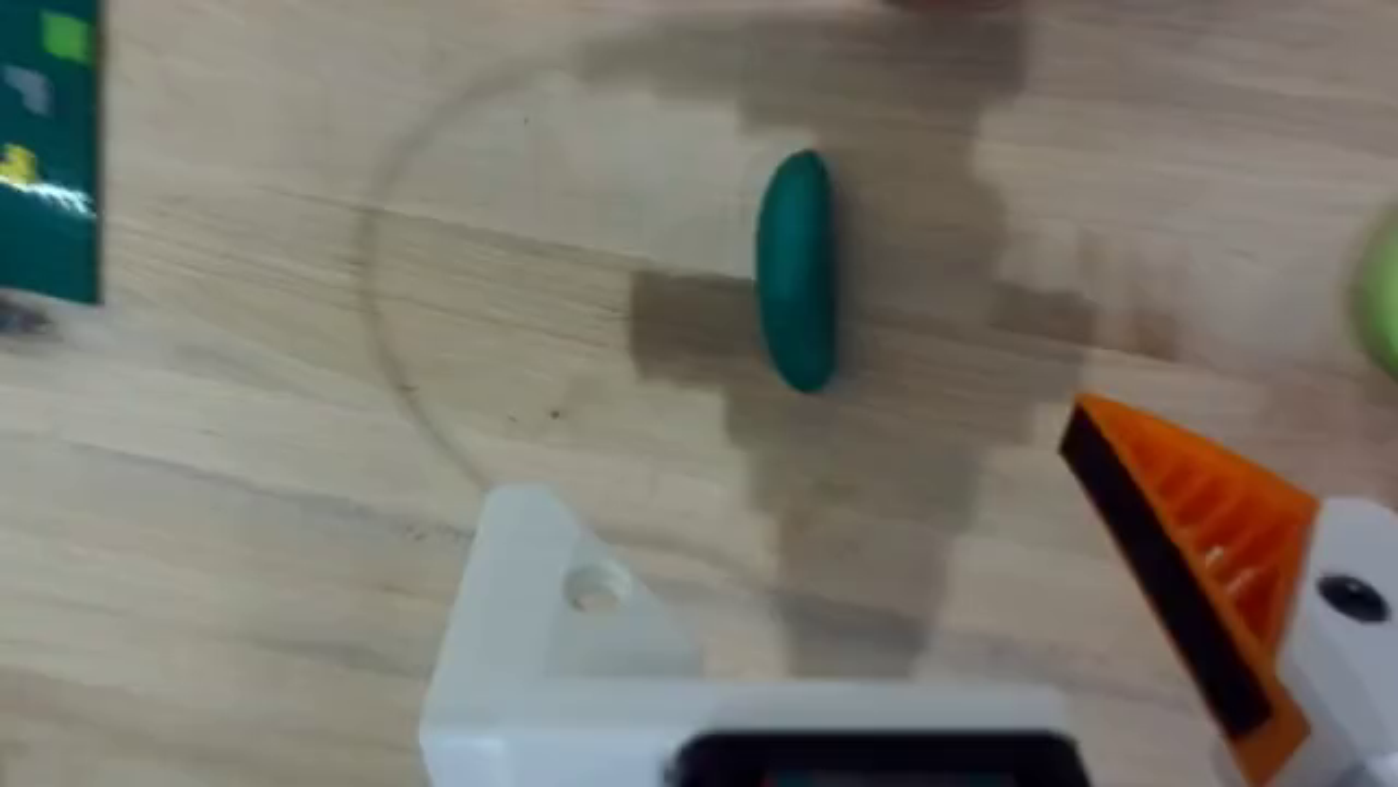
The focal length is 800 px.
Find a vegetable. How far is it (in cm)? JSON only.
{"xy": [796, 267], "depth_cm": 30.1}
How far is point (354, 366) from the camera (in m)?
0.360
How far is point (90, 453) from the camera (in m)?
0.383
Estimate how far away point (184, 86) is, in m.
0.337
